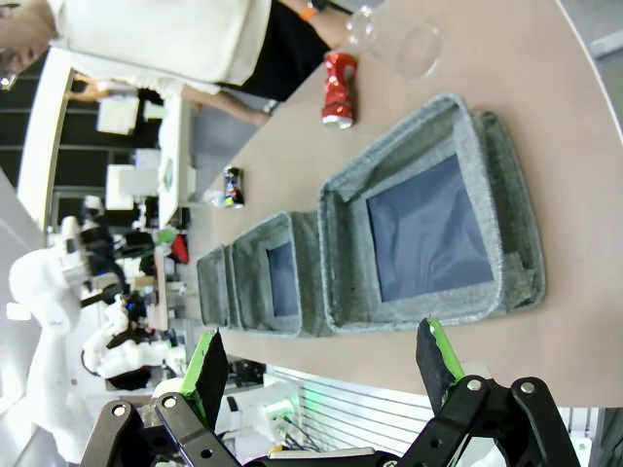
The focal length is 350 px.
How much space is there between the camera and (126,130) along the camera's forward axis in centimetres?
554.5

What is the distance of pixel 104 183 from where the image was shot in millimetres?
5635

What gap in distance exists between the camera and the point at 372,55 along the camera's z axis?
20.39 inches

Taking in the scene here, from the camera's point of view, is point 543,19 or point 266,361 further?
point 266,361

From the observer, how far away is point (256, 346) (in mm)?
910

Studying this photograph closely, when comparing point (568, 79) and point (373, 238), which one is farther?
point (373, 238)

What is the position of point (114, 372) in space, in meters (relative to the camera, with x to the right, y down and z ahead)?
(-1.319, 0.877, 2.037)

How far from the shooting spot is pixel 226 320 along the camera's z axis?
3.590 feet

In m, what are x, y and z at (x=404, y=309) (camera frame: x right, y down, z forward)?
(0.126, 0.091, 0.460)

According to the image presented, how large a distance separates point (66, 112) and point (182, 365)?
5.689 metres

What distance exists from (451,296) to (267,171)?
1.904ft

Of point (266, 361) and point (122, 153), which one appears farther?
point (122, 153)

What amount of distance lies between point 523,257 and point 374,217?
0.242 m

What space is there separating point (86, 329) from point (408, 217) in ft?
19.268

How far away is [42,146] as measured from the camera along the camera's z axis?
4666 mm

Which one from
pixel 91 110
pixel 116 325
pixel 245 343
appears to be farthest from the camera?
pixel 91 110

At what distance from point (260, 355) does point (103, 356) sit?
5.794 feet

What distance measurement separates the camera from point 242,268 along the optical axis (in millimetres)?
825

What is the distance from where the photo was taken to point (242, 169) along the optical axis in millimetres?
994

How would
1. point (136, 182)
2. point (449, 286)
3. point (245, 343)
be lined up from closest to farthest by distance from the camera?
1. point (449, 286)
2. point (245, 343)
3. point (136, 182)

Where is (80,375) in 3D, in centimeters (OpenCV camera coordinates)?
(-364.3, 211.0, 453.3)

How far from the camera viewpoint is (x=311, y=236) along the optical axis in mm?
603

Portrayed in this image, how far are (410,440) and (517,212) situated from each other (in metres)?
0.535
